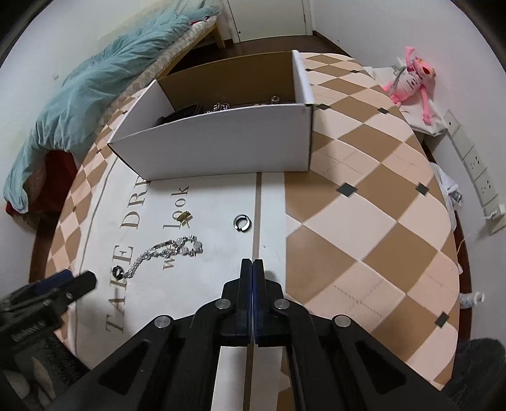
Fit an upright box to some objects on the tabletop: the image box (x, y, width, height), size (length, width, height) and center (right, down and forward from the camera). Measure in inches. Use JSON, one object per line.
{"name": "white cardboard box", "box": [108, 51, 205, 129], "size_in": [7.1, 5.1, 2.8], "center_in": [-1.6, -3.9, 7.0]}

